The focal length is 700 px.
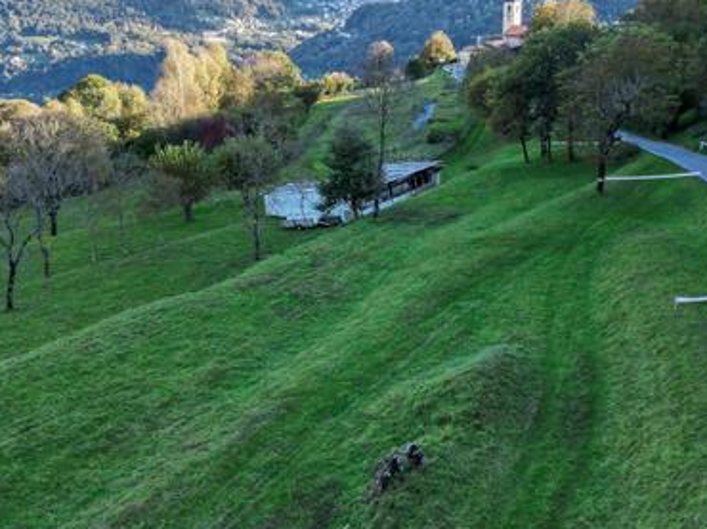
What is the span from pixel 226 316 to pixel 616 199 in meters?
25.7

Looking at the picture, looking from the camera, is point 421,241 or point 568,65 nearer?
point 421,241

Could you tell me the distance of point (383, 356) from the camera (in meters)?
28.0

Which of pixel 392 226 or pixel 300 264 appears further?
pixel 392 226

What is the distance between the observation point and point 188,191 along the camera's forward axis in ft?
236

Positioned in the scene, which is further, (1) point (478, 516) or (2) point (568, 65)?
(2) point (568, 65)

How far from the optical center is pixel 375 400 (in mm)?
24472

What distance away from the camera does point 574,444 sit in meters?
19.7

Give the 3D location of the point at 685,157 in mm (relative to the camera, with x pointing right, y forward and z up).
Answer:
(25574, 51804, 8246)

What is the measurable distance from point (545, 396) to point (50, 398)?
60.7ft

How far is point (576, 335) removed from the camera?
88.3ft

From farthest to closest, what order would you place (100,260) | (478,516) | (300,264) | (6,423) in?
(100,260), (300,264), (6,423), (478,516)

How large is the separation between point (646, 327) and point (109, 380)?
20.9 meters

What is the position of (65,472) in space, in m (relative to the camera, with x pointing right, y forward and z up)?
(-9.00, 23.00, -6.55)

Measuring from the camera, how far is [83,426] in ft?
83.3

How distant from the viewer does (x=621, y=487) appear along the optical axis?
17.2 m

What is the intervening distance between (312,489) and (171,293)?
99.8 feet

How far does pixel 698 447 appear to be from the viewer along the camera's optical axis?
17458 millimetres

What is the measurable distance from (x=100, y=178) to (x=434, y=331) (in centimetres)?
5924

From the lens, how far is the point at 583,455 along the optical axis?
62.6 feet

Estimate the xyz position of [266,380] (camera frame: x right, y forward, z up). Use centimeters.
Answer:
(-333, 2777, -454)

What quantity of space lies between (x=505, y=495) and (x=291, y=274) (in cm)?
2449

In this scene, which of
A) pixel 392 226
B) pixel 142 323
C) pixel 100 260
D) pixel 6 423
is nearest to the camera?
pixel 6 423
